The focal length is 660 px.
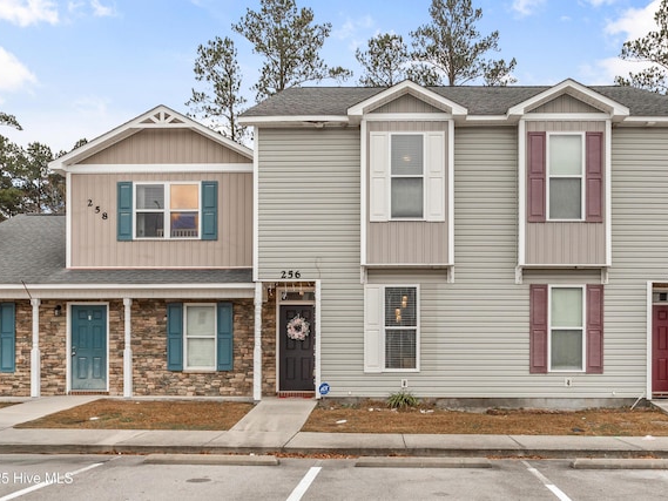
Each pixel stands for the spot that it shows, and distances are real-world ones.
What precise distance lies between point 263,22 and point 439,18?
23.8 ft

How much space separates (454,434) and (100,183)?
32.7 ft

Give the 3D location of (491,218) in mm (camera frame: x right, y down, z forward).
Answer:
(3266, -658, 13596)

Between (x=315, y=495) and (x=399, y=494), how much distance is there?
102 centimetres

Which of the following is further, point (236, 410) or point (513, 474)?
point (236, 410)

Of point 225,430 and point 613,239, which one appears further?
point 613,239

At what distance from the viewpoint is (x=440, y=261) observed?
13.3 metres

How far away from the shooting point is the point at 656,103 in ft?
46.5

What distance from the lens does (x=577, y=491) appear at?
8.07 meters

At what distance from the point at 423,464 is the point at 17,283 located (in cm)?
1000

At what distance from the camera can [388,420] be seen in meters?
12.1

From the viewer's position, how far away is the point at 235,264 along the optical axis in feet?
50.1

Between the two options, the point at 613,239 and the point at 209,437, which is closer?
the point at 209,437

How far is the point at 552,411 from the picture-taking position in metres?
13.3

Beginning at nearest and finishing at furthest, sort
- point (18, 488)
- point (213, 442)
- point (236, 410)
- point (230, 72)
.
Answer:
point (18, 488) < point (213, 442) < point (236, 410) < point (230, 72)

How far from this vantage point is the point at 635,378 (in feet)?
44.1

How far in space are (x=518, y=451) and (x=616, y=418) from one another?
12.0 ft

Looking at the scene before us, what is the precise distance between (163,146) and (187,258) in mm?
2694

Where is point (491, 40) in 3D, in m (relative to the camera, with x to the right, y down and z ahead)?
(6.48, -8.66, 26.99)

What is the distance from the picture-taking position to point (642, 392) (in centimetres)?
1341

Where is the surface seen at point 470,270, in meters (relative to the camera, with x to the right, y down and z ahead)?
(2.83, 0.41, 13.61)

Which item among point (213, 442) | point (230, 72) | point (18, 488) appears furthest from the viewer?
point (230, 72)

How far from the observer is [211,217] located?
15261mm
